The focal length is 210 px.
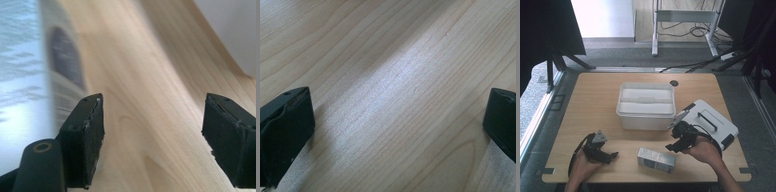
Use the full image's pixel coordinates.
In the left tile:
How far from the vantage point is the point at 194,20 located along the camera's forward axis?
0.208m

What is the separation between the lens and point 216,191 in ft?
0.592

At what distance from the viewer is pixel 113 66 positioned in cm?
20.8

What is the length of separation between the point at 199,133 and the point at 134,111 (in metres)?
0.066

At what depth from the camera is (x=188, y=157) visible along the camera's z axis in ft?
0.614

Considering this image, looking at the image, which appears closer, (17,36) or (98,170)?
(17,36)

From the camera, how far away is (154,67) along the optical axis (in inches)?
8.03

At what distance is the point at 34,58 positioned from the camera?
4.81 inches

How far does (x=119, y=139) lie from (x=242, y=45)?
5.98 inches

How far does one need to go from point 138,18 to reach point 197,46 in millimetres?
67

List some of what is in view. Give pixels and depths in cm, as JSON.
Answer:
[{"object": "box", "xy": [17, 72], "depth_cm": 12.1}]

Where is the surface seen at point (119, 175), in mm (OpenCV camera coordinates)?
(-7, 74, 191)

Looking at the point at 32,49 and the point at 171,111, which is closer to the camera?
the point at 32,49

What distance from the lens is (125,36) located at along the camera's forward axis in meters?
0.212

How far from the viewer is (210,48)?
20.1cm

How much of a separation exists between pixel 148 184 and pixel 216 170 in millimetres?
63

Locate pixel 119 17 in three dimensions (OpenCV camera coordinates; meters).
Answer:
(-0.008, -0.083, 0.216)
